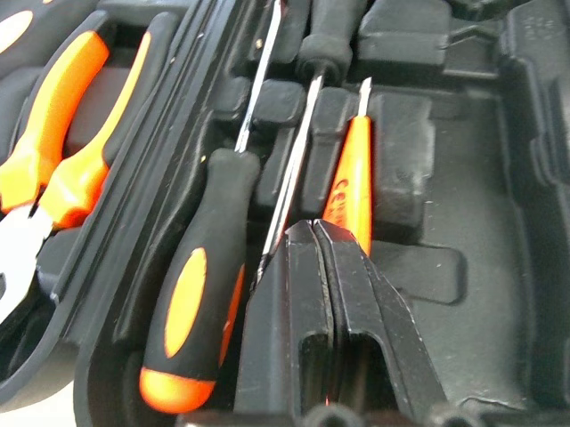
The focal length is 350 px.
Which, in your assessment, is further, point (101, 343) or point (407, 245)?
point (407, 245)

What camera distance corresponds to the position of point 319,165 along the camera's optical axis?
0.13 metres

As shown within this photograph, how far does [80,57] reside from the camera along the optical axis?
0.505ft

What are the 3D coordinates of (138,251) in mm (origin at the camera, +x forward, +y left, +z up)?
(112, 47, -12)

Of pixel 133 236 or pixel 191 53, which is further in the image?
pixel 191 53

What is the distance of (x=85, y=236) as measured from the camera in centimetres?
11.3

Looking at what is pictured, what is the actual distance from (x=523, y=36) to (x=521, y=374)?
4.83 inches

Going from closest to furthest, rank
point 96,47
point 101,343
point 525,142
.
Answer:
point 101,343 → point 525,142 → point 96,47

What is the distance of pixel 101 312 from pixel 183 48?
0.11 meters

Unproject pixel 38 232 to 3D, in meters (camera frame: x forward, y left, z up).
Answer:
(0.123, 0.087, -0.007)

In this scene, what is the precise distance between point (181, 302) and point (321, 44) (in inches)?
4.39

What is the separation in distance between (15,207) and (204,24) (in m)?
0.10

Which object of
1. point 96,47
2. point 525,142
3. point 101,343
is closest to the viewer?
point 101,343

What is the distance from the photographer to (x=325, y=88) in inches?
5.28

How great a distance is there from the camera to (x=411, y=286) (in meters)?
0.12

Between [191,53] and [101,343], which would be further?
[191,53]

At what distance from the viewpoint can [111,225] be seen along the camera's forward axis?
0.12 metres

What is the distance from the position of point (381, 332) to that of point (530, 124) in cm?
10.6

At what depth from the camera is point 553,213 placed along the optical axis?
4.25 inches

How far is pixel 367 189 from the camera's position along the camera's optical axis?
11.6 cm

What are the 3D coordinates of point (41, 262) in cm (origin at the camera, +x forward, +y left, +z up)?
(11.7, 8.2, -1.7)

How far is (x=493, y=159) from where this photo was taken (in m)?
0.13

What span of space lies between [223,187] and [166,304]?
43mm
